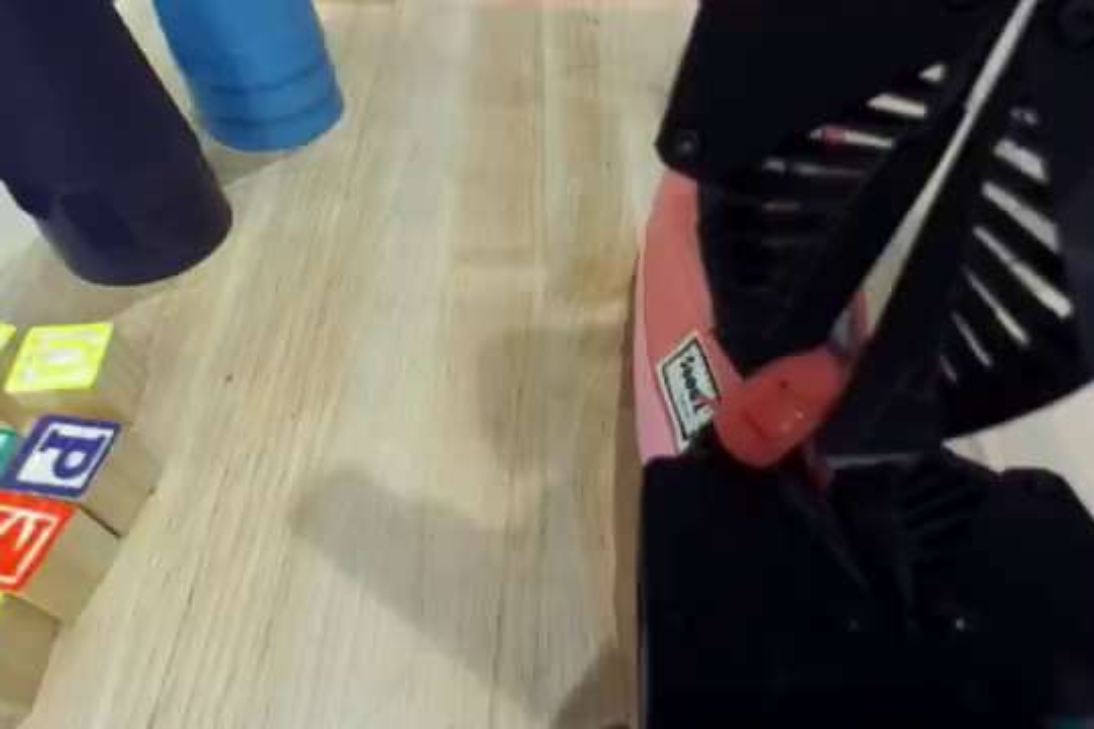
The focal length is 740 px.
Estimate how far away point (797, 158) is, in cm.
15.8
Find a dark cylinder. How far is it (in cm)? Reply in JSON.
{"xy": [94, 154], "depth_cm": 29.1}
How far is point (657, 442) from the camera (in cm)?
19.1
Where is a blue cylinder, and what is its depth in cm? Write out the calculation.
Position in the image: (248, 43)
Edges: (188, 86), (323, 41)
Apparent size = sqrt((323 - 188)**2 + (86 - 41)**2) = 142 px
Physical size ~ 6.9 cm
Distance from the camera = focal length * physical size / apparent size = 740 * 6.9 / 142 = 36.0 cm
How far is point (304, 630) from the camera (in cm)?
25.0
